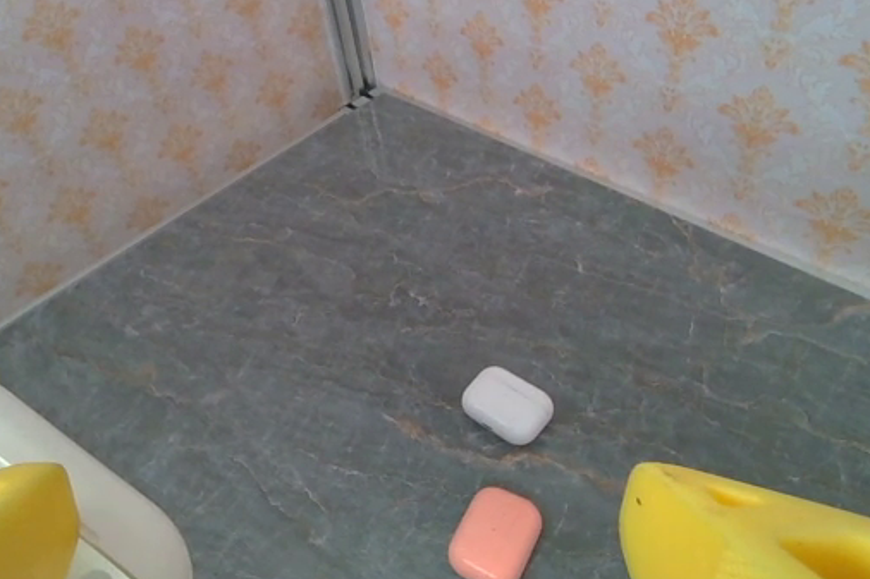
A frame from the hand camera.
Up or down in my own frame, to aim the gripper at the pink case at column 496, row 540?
Down.
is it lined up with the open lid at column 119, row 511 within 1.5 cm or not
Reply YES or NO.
NO
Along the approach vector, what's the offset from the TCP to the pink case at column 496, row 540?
Roughly 21 cm.
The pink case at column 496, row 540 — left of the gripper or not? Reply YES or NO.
NO
